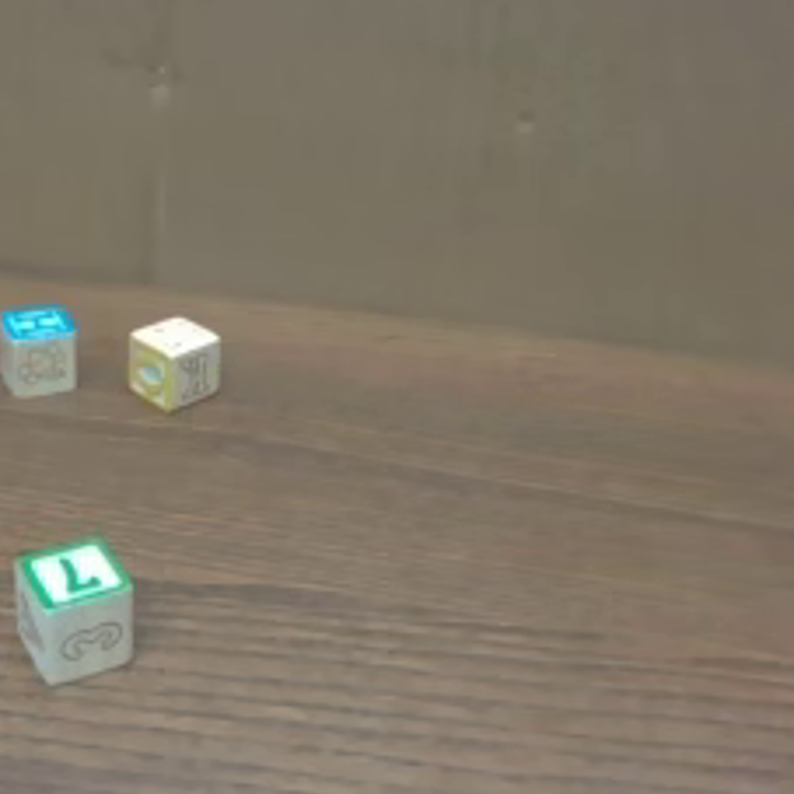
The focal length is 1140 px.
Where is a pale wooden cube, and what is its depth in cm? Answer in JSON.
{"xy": [173, 348], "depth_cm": 50.9}
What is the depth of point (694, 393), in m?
0.568
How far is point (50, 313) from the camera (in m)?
0.528
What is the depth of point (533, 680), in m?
0.375
